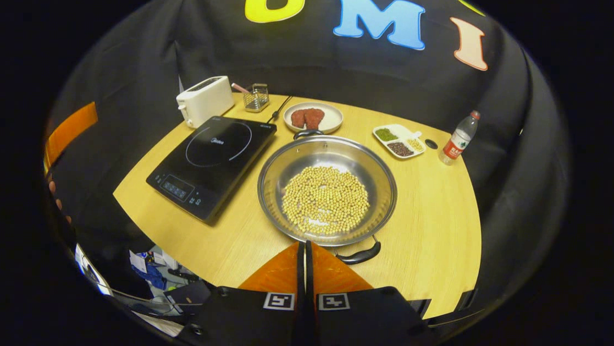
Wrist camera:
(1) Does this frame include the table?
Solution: yep
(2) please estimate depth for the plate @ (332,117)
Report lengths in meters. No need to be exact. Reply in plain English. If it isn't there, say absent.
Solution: I'd say 0.61 m.
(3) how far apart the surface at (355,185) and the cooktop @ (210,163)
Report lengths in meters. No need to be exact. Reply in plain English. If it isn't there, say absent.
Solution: Approximately 0.35 m.
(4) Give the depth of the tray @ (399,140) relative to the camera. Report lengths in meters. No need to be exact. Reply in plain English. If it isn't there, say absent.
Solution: The depth is 0.51 m.
